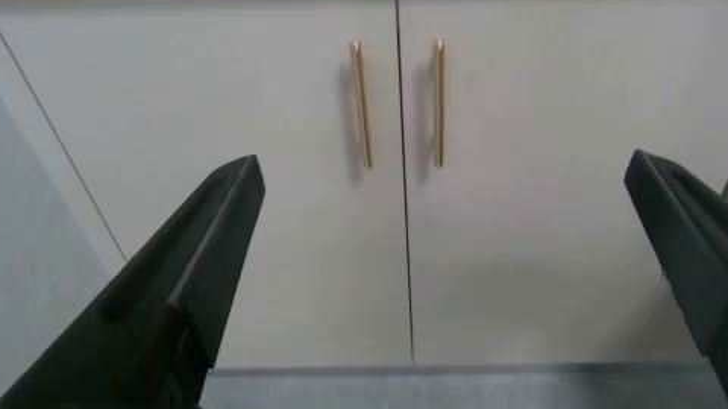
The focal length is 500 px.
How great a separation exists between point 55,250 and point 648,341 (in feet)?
2.928

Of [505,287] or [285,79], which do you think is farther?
[505,287]

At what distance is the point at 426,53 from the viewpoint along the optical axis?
0.497 meters

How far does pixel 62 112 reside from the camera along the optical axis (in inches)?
22.75

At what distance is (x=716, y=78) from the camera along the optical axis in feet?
1.583

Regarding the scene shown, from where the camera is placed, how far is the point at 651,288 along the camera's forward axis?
702 millimetres

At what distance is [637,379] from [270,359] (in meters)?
0.691

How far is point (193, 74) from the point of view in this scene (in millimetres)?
533

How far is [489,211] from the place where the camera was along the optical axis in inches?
24.71

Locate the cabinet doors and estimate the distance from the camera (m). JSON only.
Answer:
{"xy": [564, 215], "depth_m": 0.622}

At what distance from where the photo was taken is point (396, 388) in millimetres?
952

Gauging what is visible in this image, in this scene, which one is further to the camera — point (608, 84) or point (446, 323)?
point (446, 323)

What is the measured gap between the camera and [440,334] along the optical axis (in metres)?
0.807

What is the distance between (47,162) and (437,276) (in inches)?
20.57

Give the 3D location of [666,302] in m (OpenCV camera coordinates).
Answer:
(0.467, 0.152, 0.717)

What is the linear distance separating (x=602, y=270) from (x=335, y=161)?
41.7 centimetres

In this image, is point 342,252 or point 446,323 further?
point 446,323

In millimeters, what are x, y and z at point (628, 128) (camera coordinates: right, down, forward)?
(301, -87, 531)
